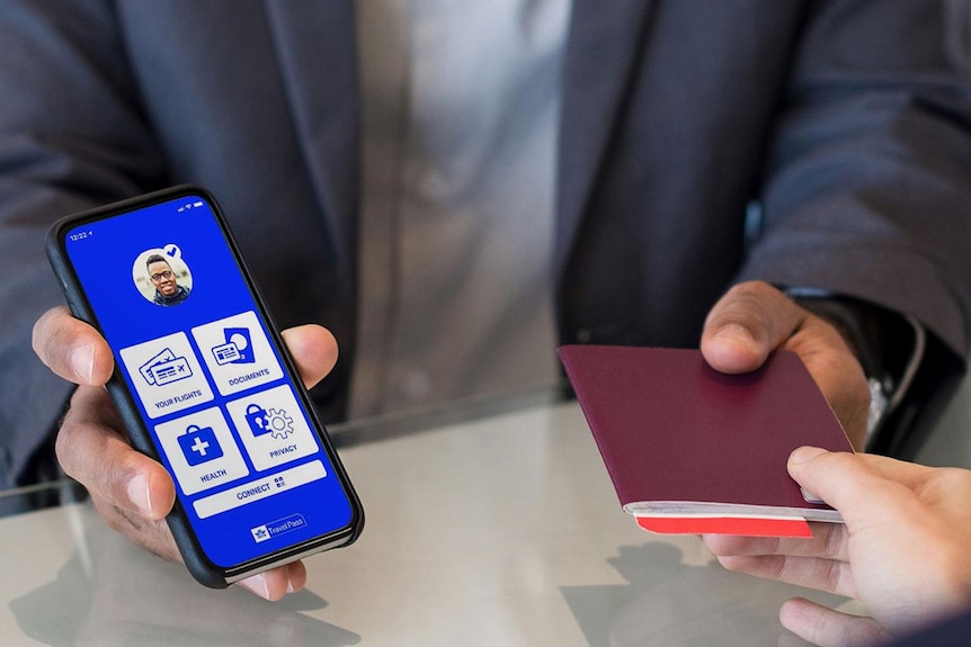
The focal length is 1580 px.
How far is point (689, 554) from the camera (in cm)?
64.8
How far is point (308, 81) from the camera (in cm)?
81.2
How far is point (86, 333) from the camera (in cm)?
57.7
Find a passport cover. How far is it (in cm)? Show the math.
Location: (703, 438)
Endpoints: (570, 382), (838, 514)
Apparent size = √((838 - 570)² + (514 - 382)²) = 299 px
Real size ≈ 11.4 cm
Distance from the camera = focal length · real size / apparent size = 1580 · 11.4 / 299 = 60.2 cm
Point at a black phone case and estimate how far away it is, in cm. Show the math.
Location: (143, 434)
Endpoints: (99, 208), (285, 563)
Apparent size = √((285 - 99)² + (563 - 208)²) = 401 px
Real size ≈ 14.8 cm
Distance from the camera = focal length · real size / apparent size = 1580 · 14.8 / 401 = 58.3 cm
